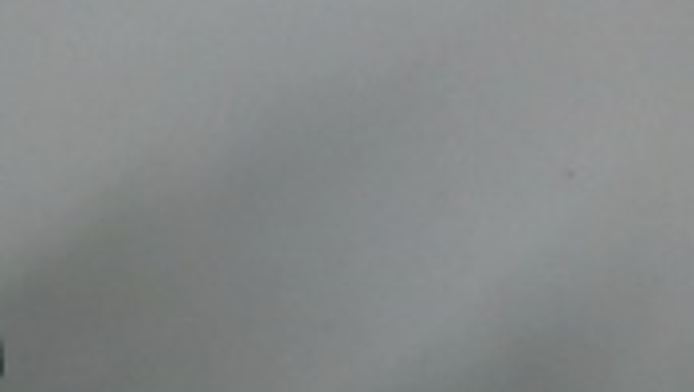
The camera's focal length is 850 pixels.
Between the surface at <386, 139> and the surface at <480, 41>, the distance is 35 millimeters.
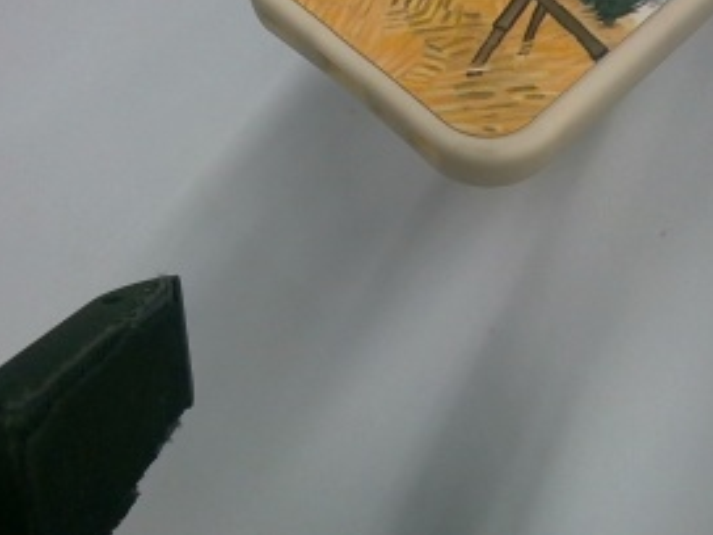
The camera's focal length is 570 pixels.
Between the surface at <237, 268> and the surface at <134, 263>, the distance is 36 millimeters.
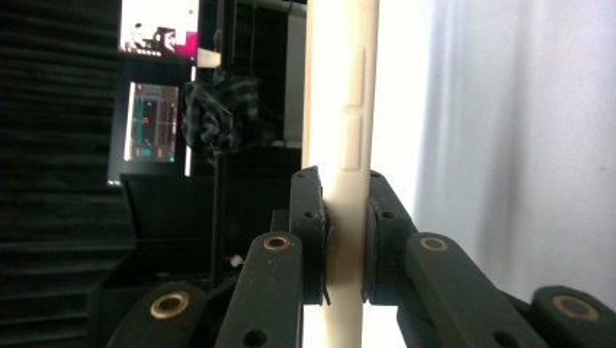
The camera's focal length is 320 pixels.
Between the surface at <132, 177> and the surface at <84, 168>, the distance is 684 millimeters.
